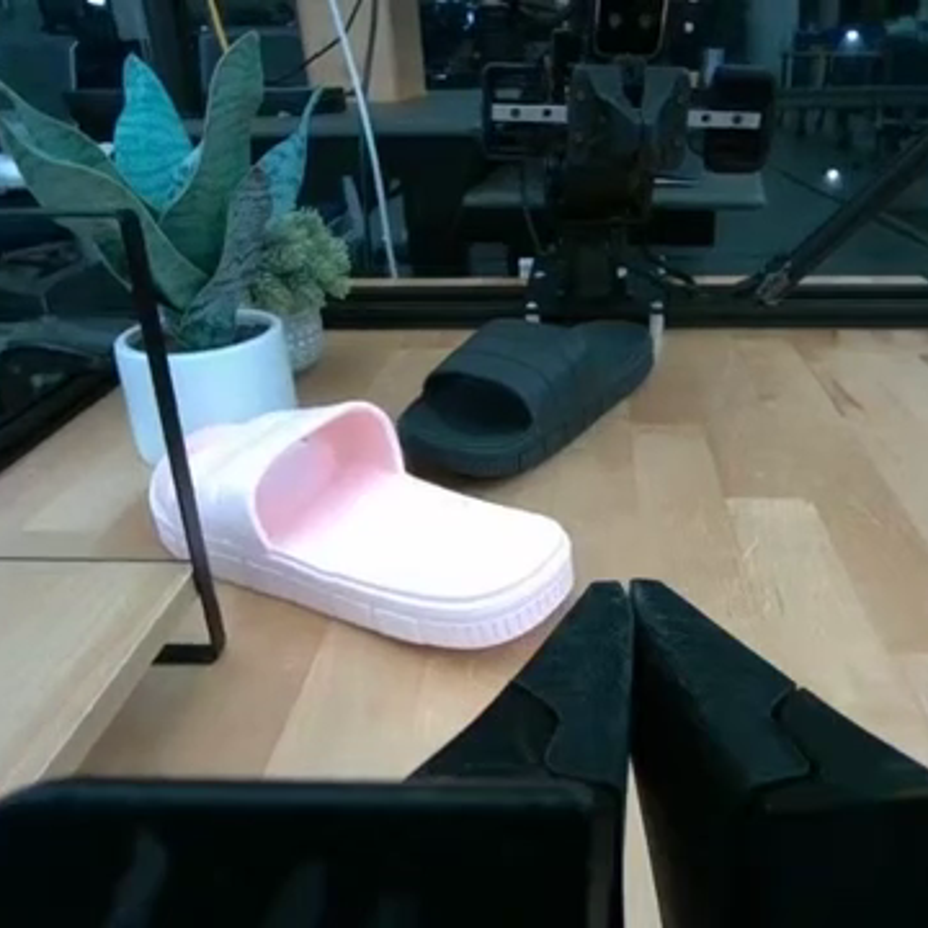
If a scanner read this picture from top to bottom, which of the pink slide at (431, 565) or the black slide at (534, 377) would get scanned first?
the black slide

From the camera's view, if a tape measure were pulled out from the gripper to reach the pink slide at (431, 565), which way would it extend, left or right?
left

